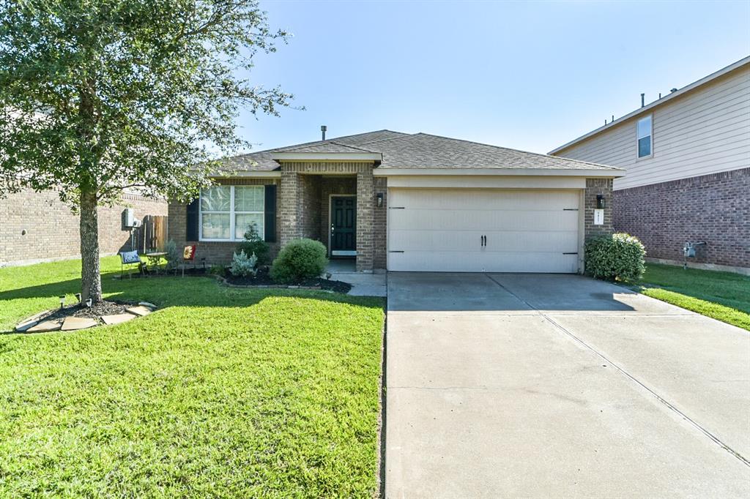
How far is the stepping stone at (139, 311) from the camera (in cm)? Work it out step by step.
Endpoints: (126, 310), (152, 310)
True size ≈ 39.7 cm
Size in the image = 152 - 126 = 26 px
Focal length ≈ 360 px
Distance = focal length * true size / size in the image = 360 * 39.7 / 26 = 549.7 cm
